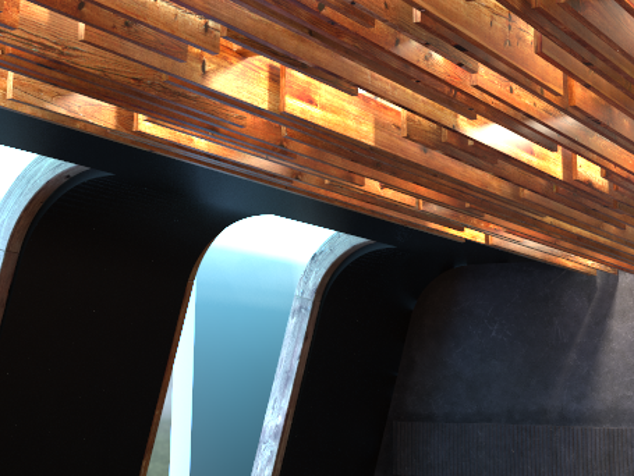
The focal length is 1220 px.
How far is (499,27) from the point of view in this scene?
376cm

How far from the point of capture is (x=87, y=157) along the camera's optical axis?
6.05 m

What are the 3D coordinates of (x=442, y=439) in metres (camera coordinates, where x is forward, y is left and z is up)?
(10.59, -1.05, -1.68)

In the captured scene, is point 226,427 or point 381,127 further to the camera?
point 226,427

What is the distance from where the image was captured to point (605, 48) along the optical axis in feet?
12.4

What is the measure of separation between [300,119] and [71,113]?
873 mm

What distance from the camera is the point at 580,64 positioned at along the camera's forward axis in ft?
13.1

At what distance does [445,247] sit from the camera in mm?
9294

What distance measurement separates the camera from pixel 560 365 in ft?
33.4

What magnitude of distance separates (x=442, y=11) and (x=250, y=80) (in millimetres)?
1197

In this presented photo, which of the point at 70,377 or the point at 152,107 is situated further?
the point at 70,377

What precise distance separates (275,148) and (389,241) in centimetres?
387

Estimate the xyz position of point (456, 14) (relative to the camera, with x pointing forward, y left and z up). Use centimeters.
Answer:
(348, -40, 64)

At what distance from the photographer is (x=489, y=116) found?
4.57 meters

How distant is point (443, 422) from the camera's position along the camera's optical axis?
34.9 ft

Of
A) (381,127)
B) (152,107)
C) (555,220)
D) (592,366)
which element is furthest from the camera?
(592,366)

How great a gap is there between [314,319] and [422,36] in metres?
6.09

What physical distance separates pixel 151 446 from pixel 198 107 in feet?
13.6

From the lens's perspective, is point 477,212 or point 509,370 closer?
point 477,212

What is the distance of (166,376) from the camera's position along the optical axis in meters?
8.14

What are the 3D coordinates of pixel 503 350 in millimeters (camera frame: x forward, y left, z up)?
(10431, -1554, -920)

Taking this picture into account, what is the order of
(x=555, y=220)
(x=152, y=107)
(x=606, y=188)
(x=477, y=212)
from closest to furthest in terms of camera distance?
(x=152, y=107) < (x=606, y=188) < (x=477, y=212) < (x=555, y=220)

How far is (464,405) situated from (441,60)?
6.84 meters
